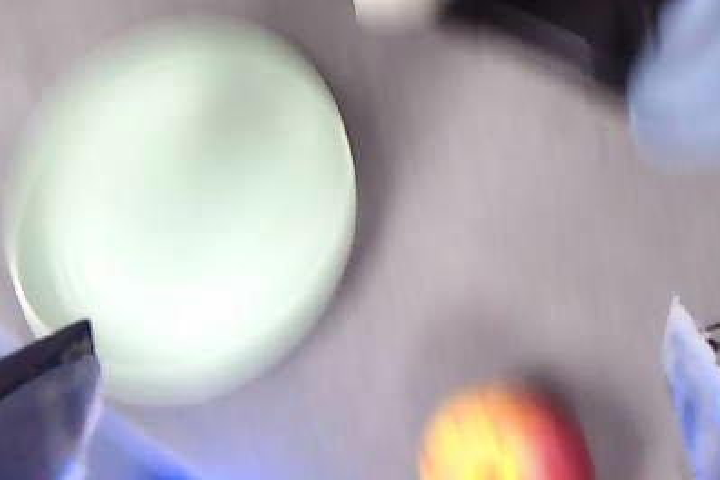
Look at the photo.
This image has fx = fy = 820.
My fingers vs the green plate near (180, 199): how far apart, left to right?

It's 11.5 cm to the left.

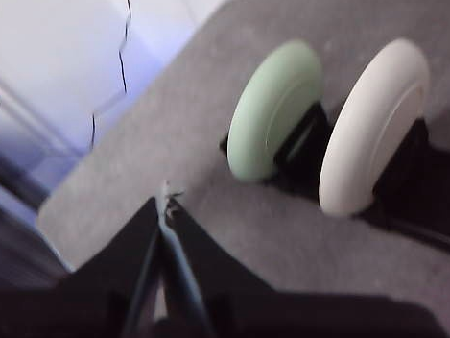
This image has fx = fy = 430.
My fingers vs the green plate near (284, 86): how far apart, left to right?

It's 14.5 cm to the right.

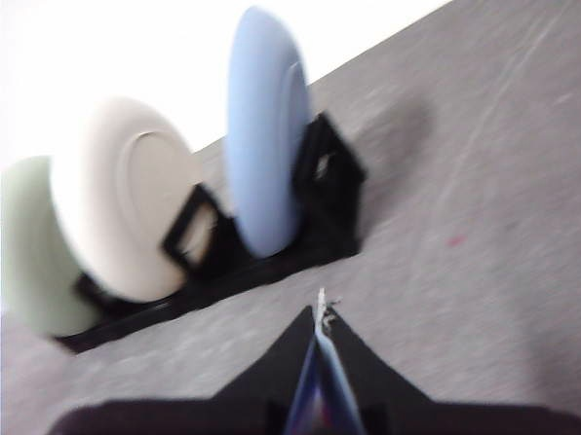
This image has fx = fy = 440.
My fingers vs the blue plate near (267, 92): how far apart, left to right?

It's 3.4 cm to the left.

